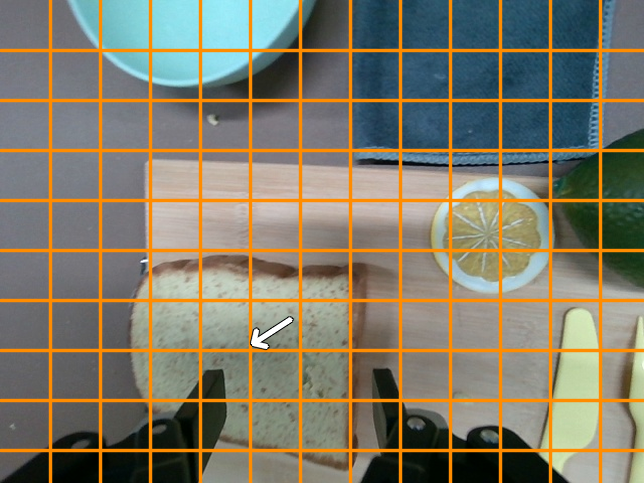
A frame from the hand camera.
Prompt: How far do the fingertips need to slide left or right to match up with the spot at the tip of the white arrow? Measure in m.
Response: Left: 0.029 meters

